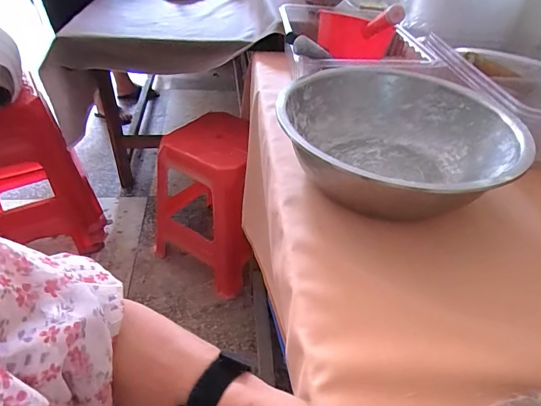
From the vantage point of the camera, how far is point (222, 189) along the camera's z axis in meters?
1.087

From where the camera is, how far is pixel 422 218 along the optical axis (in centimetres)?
50.5

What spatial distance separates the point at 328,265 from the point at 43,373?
30.5 cm

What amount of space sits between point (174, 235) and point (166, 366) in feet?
3.527

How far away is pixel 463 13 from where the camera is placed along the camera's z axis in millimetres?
898

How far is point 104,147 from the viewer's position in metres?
1.865

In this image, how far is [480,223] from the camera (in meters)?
0.479

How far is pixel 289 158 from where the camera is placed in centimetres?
60.8

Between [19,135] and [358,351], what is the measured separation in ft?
3.571

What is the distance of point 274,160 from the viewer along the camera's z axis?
1.972ft

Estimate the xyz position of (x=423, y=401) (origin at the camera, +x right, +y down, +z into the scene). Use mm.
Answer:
(136, 175, 329)

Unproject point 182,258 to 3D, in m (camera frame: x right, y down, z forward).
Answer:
(-0.310, 0.193, 1.300)

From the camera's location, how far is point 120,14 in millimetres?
1158

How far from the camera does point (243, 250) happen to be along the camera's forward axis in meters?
1.184

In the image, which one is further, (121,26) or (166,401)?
(121,26)

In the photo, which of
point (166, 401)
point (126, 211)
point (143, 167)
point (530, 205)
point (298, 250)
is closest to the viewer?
point (166, 401)

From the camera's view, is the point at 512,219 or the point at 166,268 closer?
the point at 512,219

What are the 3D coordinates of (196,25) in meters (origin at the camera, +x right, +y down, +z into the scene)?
(-0.234, -0.564, 1.179)

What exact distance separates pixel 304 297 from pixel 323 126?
0.344 m

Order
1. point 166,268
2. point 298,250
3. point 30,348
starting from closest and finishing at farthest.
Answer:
1. point 30,348
2. point 298,250
3. point 166,268

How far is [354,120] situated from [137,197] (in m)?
1.177

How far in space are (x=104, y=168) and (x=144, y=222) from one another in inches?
16.37

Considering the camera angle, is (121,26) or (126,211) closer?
(121,26)
